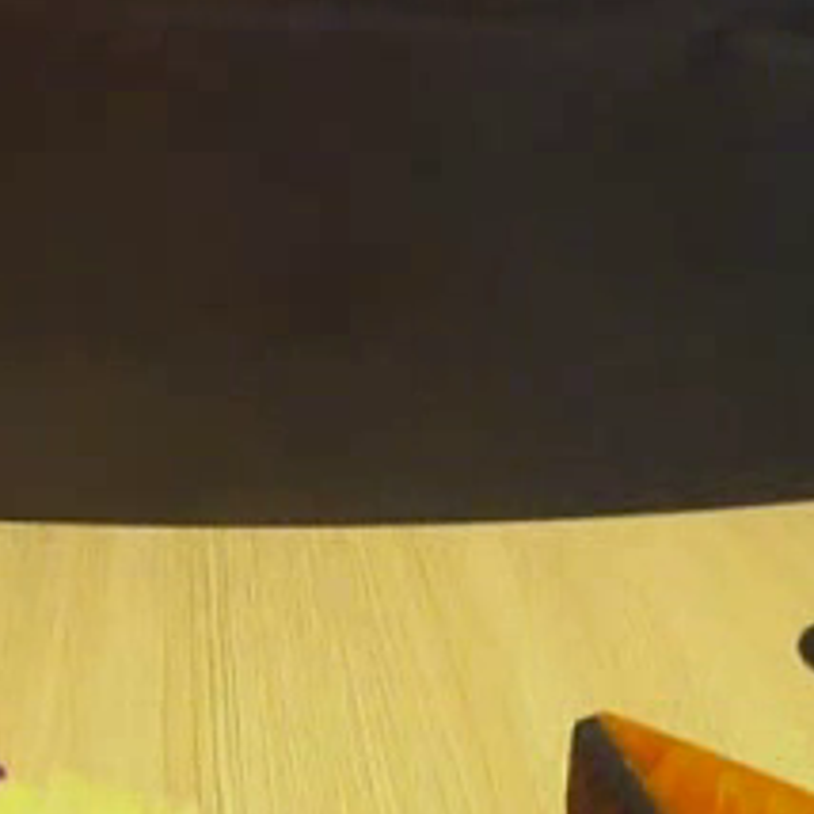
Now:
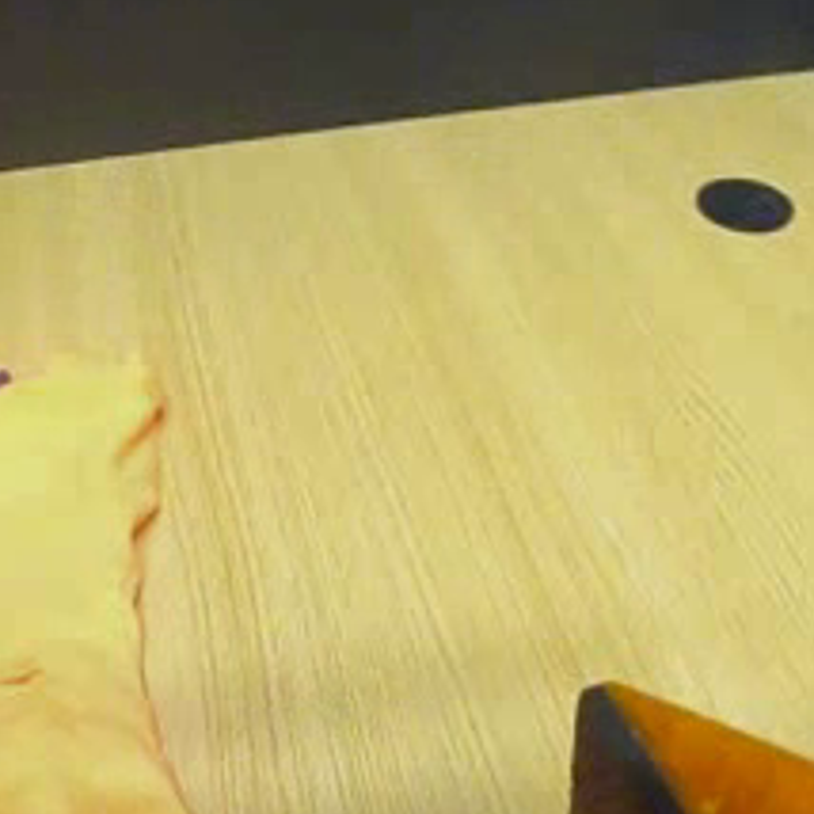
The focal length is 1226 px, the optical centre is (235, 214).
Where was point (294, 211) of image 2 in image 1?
[349, 618]
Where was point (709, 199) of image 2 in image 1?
[813, 642]
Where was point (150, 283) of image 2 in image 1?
[178, 684]
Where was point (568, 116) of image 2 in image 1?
[669, 532]
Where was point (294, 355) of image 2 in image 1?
[322, 805]
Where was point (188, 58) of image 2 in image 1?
[257, 430]
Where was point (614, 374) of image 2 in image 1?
out of view
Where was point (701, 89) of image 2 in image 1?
out of view
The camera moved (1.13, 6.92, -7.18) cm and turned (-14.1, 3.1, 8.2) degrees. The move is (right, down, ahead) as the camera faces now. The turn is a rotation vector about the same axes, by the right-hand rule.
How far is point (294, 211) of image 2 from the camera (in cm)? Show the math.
Match in image 1: (349, 618)
Lens distortion: too large to triangulate
Depth: about 65.0 cm
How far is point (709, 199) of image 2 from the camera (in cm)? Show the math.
Match in image 1: (813, 642)
Lens distortion: too large to triangulate
Depth: about 62.8 cm
